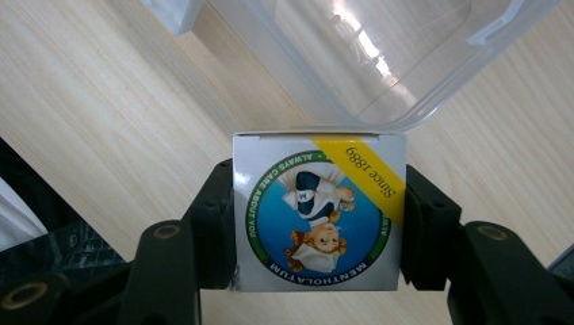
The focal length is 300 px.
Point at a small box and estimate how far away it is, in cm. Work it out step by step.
Pixel: (320, 186)
Opposite edges: (234, 211), (402, 211)
Size in the image = 402 - 234 = 168 px
Actual size ≈ 4.3 cm
Distance = focal length · actual size / size in the image = 300 · 4.3 / 168 = 7.7 cm
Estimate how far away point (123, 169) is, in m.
0.236
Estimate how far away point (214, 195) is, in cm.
7.3
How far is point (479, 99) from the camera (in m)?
0.255
